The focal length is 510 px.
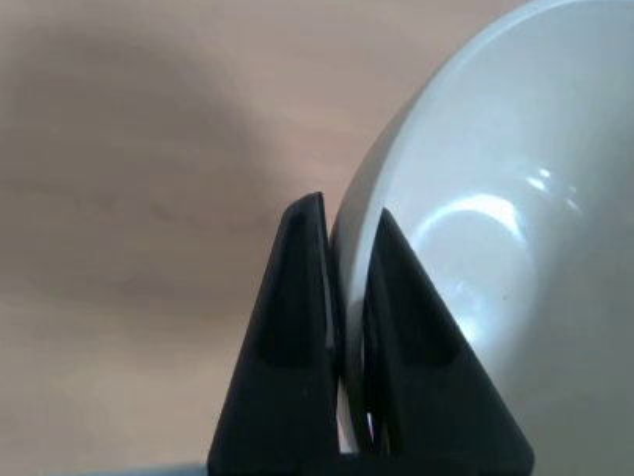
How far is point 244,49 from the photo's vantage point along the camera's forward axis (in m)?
0.271

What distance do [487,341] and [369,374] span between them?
0.300 ft

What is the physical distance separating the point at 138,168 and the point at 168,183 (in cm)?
1.3

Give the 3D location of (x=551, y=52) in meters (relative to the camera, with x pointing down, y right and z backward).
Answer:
(-0.045, 0.057, -0.127)

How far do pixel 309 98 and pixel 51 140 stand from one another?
0.135m

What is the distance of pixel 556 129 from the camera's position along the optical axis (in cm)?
14.7

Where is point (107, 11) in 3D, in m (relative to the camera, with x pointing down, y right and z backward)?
(-0.107, -0.099, -0.237)

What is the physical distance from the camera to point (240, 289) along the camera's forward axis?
21.1 centimetres

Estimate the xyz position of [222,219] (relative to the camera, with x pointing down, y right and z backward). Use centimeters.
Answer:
(-0.8, -4.1, -22.1)

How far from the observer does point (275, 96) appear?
0.876ft

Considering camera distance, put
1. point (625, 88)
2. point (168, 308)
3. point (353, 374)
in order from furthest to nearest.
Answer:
point (168, 308)
point (625, 88)
point (353, 374)

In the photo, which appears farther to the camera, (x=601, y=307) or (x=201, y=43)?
(x=201, y=43)

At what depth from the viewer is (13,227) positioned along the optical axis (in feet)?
0.583

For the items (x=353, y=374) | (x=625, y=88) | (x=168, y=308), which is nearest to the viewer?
(x=353, y=374)

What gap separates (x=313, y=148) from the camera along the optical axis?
0.868 feet

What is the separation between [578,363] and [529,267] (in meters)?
0.032

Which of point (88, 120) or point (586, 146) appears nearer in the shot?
point (586, 146)

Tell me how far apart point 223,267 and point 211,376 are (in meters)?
0.045

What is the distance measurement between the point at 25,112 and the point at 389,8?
0.257 m

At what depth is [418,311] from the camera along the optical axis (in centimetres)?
8.0

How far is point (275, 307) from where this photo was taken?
8.1 centimetres

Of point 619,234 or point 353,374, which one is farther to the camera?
point 619,234

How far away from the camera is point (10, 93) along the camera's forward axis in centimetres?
19.7
